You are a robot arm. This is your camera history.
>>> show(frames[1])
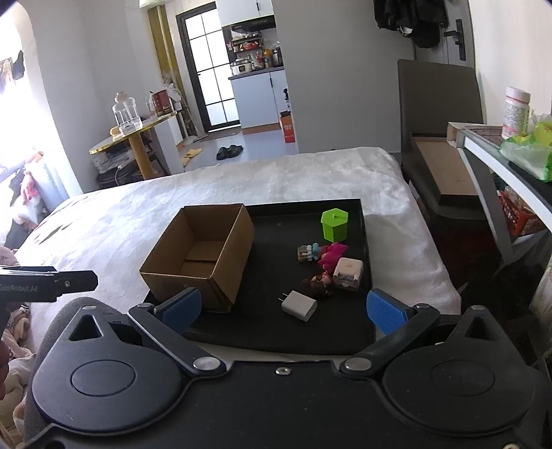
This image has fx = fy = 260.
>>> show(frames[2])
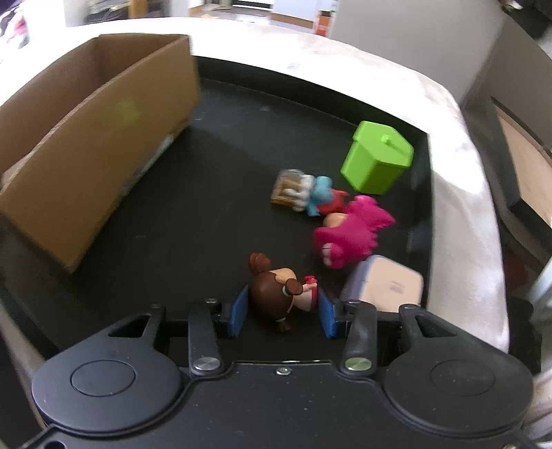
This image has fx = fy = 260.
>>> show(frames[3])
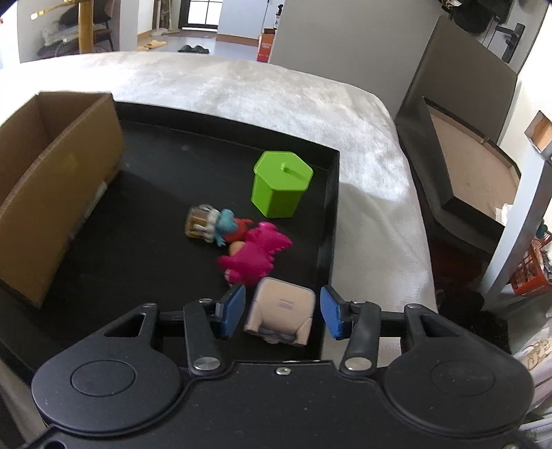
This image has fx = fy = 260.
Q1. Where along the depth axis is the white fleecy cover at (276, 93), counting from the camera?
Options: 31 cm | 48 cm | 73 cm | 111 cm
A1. 48 cm

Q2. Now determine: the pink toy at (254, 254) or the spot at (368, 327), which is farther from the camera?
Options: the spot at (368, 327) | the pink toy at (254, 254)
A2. the pink toy at (254, 254)

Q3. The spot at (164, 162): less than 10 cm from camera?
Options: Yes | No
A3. No

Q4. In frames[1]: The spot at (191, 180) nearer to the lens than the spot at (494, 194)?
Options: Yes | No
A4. No

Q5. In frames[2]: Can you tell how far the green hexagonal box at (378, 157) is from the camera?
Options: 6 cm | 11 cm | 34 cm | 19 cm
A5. 19 cm

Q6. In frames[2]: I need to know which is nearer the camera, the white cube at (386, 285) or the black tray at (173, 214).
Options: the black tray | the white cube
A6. the white cube

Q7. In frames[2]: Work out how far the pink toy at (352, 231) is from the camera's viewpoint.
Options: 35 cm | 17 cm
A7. 17 cm

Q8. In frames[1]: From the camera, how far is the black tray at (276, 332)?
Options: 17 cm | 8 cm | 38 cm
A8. 38 cm

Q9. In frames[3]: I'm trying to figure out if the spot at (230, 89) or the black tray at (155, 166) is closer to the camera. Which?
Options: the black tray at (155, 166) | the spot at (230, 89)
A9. the black tray at (155, 166)

